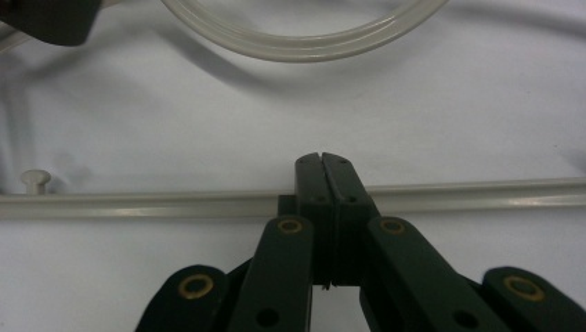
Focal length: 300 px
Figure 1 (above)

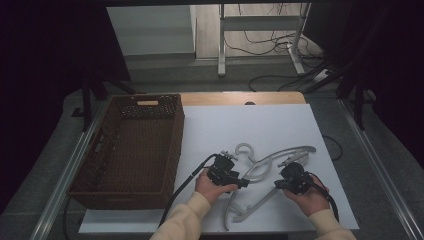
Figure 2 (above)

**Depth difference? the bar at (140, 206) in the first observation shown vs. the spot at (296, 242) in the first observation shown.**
2 inches.

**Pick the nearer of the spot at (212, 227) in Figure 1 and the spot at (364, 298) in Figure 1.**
The spot at (364, 298) in Figure 1.

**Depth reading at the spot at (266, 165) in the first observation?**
5 inches.

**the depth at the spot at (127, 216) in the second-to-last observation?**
5 inches.

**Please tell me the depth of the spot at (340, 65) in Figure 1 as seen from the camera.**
5 inches.

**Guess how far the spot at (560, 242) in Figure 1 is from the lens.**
5 inches.

